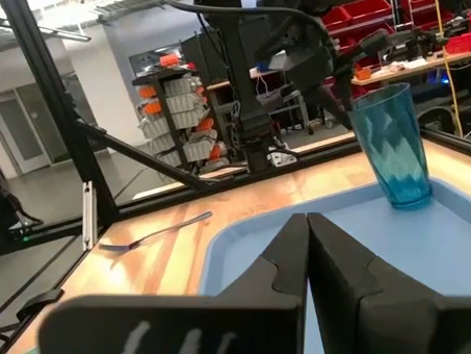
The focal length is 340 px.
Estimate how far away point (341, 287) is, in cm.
6.7
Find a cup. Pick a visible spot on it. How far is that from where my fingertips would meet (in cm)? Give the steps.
Where the fingertips would meet: at (304, 225), depth: about 10.9 cm
Cup: at (393, 146), depth: about 43.1 cm
Ahead = object depth - fingertip depth = 43.1 - 10.9 = 32.2 cm
Right of the fingertips: about 14.5 cm
Down from the fingertips: about -4.6 cm
Distance = sqrt(ahead^2 + right^2 + down^2) = sqrt(32.2^2 + 14.5^2 + (-4.6)^2) = 35.6 cm
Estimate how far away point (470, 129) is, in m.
2.815
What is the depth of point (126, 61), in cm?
496.0
